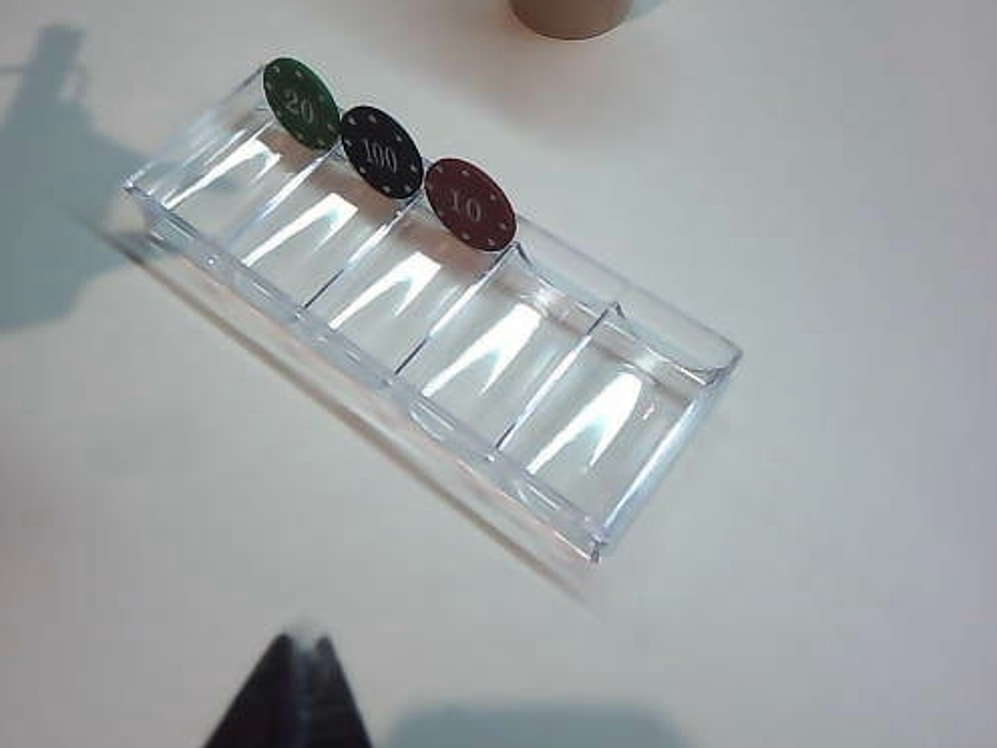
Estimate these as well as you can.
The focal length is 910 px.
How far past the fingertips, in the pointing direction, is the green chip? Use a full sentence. Ignoring sideways offset, the green chip is ahead of the fingertips along the tool axis by 0.268 m.
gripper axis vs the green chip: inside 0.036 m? Nope.
